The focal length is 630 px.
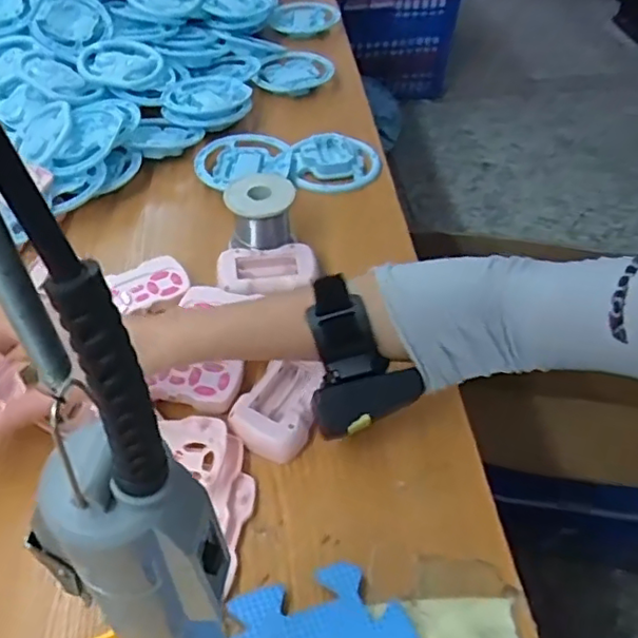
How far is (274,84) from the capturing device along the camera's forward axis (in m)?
0.782

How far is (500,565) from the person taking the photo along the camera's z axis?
401 mm

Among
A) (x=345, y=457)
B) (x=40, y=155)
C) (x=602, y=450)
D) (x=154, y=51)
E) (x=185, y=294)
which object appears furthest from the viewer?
(x=602, y=450)

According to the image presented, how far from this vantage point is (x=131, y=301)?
50.8 centimetres

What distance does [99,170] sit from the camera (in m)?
0.620

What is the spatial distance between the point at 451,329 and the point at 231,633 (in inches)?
8.48

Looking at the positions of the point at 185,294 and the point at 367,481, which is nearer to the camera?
the point at 367,481

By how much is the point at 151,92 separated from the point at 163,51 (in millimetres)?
89

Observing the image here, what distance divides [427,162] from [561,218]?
426 mm

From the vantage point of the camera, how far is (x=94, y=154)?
1.994 feet

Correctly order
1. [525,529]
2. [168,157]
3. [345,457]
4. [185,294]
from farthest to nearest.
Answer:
[525,529], [168,157], [185,294], [345,457]

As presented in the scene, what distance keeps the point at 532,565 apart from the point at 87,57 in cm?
106.7

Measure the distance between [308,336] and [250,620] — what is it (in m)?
0.166

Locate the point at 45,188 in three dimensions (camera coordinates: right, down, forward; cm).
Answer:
(-26.8, -12.9, 57.5)

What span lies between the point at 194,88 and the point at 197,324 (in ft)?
1.513

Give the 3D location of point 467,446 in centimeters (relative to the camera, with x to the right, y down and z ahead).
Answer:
(9.6, 8.4, 45.0)

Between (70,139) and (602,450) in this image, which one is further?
(602,450)

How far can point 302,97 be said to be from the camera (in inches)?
31.43

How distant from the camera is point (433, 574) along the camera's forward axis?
1.291 ft

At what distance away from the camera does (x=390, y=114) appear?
214.9cm

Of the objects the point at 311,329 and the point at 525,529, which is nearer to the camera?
the point at 311,329

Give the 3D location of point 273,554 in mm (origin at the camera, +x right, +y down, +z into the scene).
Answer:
(-31, 143, 394)

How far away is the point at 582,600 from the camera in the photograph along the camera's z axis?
114.5 centimetres
